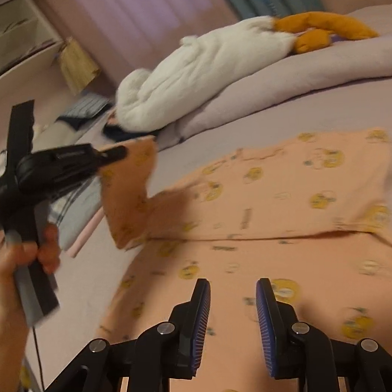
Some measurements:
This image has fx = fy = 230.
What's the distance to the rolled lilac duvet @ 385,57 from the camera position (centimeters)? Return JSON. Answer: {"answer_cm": 25.7}
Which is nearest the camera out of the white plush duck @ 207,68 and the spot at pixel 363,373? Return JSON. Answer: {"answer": "spot at pixel 363,373"}
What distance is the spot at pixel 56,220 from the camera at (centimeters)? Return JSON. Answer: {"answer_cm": 78.6}
